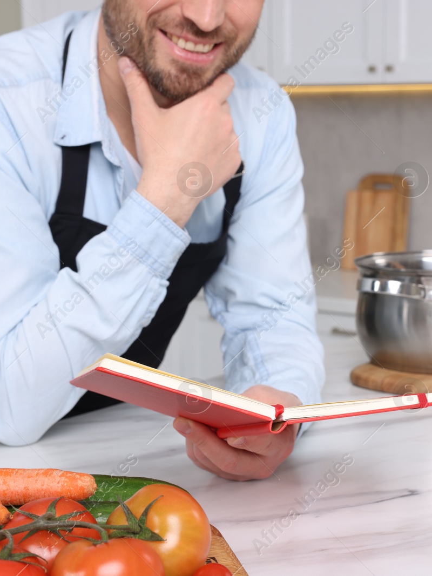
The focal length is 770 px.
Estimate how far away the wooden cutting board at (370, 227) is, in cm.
276.6
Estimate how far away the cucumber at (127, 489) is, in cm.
66.9
